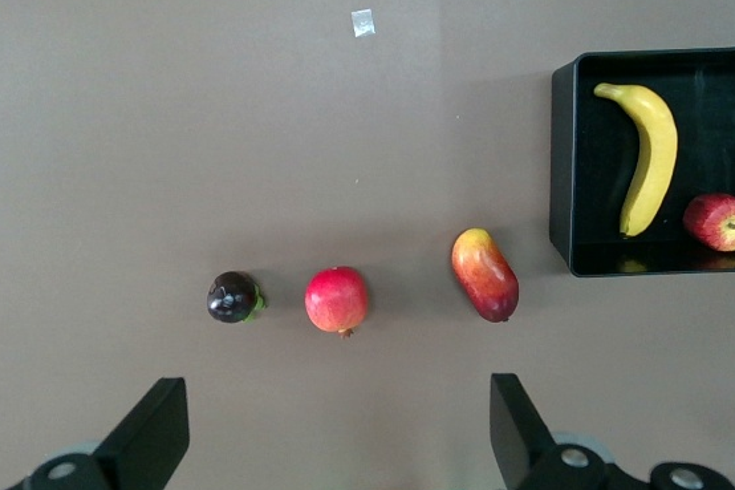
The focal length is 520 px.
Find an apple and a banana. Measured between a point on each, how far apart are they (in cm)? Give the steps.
Apple: pixel (722, 221), depth ≈ 59.1 cm
Banana: pixel (652, 114), depth ≈ 59.5 cm
Offset across the image ≈ 14.7 cm
Depth offset = 59.5 - 59.1 = 0.4 cm
Total distance = √(offset across the image² + depth offset²) = √(14.7² + 0.4²) = 14.7 cm
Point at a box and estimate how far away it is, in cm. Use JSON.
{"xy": [729, 97], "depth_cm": 62.6}
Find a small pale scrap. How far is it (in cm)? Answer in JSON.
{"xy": [362, 17], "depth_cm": 61.5}
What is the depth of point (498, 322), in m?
0.637
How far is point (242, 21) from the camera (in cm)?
61.6
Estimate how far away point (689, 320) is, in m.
0.677
